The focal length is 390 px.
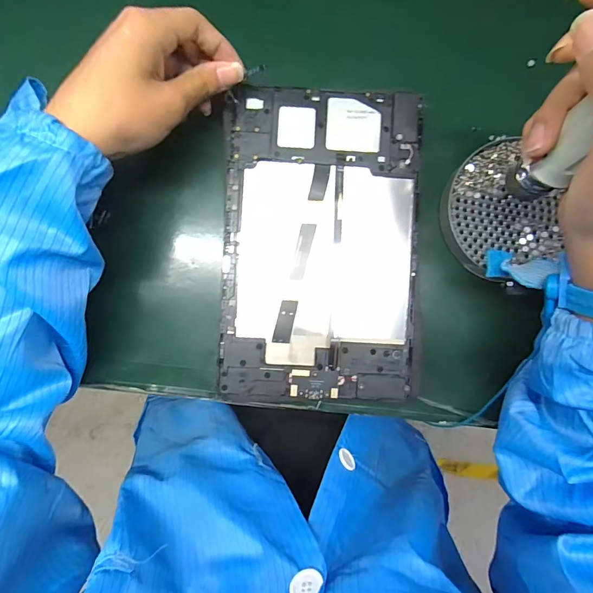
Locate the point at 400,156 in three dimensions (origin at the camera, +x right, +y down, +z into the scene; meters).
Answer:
(0.082, -0.110, 0.303)

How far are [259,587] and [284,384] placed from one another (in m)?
0.126

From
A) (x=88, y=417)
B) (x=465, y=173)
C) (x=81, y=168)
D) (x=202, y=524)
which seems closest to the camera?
(x=81, y=168)

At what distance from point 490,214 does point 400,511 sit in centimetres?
25.8

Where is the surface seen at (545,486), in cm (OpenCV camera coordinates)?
(17.9, 13.6, 27.8)

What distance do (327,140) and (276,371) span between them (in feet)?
0.607

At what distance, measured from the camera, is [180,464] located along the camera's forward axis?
1.052ft

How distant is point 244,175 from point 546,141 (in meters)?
0.200

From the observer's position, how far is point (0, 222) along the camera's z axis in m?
0.216

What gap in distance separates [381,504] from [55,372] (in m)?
0.276

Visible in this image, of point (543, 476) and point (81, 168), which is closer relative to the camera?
point (81, 168)

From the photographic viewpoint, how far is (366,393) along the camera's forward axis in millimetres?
300

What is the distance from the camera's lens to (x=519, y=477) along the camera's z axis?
0.955ft

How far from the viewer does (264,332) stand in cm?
30.2

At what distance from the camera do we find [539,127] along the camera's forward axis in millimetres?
200

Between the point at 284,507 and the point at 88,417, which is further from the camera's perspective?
the point at 88,417

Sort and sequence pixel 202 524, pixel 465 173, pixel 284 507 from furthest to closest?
pixel 465 173 → pixel 284 507 → pixel 202 524

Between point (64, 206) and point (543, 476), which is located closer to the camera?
point (64, 206)

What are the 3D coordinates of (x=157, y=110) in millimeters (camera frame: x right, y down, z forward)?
(-87, -117, 243)

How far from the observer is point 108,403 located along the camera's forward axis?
1041 millimetres

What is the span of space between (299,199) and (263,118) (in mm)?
69

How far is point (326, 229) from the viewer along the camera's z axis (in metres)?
0.304

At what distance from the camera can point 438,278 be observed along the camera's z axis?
338 millimetres
